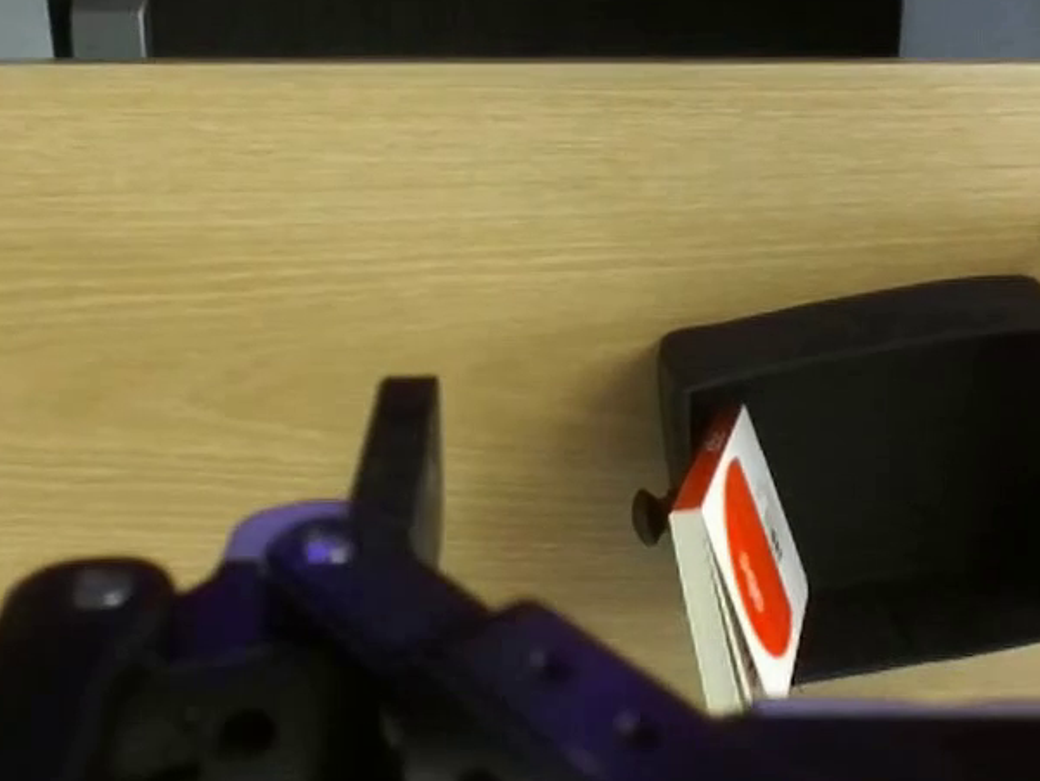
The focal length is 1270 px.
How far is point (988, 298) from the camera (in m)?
0.517
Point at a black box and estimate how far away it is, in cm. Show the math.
Position in the image: (923, 392)
Edge pixels: (864, 295), (929, 659)
Size in the image = √((929 - 864)² + (659 - 295)²) = 370 px
Physical size ≈ 15.3 cm
Distance from the camera = focal length · physical size / size in the image = 1270 · 15.3 / 370 = 52.5 cm
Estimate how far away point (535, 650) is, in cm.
9.3
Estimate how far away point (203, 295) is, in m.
0.545
